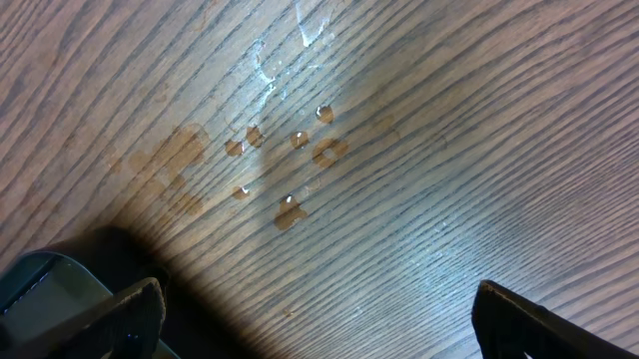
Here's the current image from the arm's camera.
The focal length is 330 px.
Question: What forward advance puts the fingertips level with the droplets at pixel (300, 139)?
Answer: roughly 9.7 cm

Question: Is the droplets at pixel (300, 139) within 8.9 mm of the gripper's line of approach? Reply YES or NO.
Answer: NO

